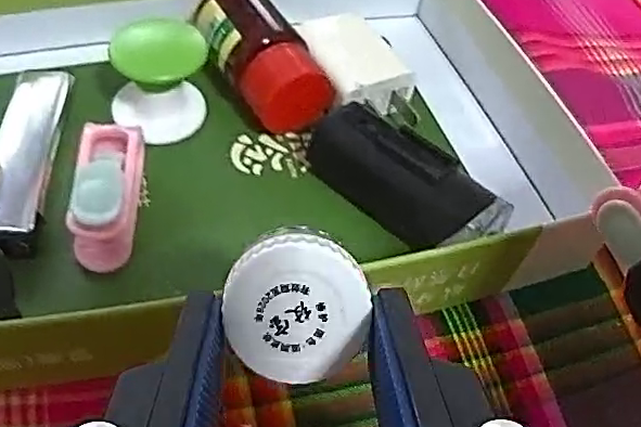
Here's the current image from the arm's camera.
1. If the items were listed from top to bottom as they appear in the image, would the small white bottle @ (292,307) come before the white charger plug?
no
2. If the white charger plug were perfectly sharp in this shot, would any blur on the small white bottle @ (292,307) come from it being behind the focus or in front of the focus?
in front of the focus
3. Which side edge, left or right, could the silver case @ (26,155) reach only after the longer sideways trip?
right
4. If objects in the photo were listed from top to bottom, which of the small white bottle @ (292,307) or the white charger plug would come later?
the small white bottle
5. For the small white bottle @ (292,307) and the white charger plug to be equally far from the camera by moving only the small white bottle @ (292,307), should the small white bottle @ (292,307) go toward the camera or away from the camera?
away from the camera
